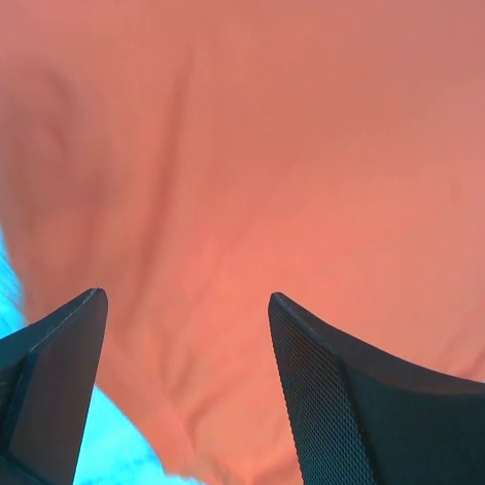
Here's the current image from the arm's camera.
How far is the orange fabric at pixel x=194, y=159 laterally from where the fingertips are, in millimetres? Roughly is fine.
5 to the right

How much more must the gripper move forward for its fingers to be level with the orange fabric, in millimetres? Roughly is fine. Number only.
122

